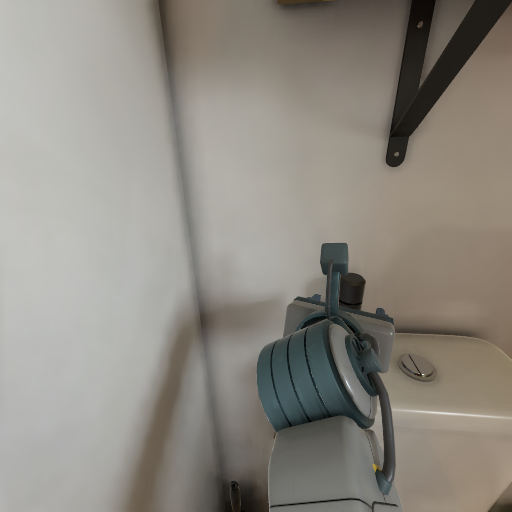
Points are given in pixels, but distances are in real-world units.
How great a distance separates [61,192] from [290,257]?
346mm

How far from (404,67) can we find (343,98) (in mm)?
81

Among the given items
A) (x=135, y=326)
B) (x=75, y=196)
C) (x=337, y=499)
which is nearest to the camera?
(x=337, y=499)

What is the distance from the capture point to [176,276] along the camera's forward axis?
409 millimetres

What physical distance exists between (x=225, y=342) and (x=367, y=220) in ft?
1.24

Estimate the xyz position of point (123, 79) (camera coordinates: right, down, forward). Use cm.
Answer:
(-13.7, -18.3, 26.4)

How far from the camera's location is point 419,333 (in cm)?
50.1

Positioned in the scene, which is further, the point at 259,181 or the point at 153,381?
the point at 259,181

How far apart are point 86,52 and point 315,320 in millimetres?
311

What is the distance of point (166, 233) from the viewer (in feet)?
1.22

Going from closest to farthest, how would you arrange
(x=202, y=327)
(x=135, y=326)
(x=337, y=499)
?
1. (x=337, y=499)
2. (x=135, y=326)
3. (x=202, y=327)

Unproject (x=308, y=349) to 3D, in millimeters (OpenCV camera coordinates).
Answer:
(35, 62, 168)

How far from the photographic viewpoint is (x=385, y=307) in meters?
0.48

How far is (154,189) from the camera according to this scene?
1.093 ft

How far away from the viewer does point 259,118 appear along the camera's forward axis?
0.38 meters

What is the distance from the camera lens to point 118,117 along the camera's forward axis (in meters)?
0.26

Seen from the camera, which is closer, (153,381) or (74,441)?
(74,441)

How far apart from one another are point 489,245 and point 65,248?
579 millimetres

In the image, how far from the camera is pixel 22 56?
0.529 ft

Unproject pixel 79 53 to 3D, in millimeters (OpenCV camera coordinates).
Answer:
(-143, -164, 207)

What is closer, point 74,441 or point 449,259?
point 74,441

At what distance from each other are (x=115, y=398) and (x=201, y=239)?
0.895 ft

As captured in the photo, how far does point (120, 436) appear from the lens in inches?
10.59
